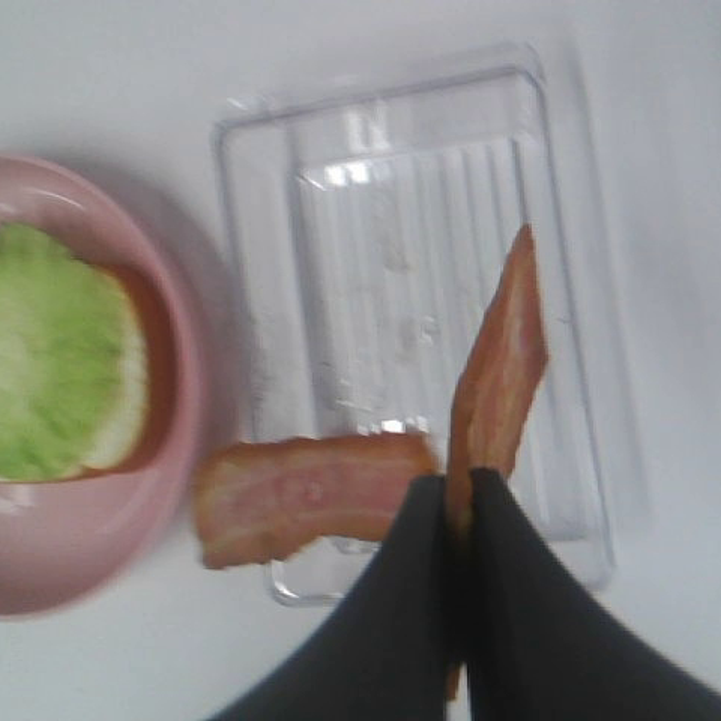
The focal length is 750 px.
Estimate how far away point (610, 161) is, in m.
0.310
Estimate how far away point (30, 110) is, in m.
0.362
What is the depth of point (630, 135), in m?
0.308
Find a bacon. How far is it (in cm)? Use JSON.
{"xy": [268, 499], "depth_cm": 28.6}
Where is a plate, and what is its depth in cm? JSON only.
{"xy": [44, 544], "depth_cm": 35.5}
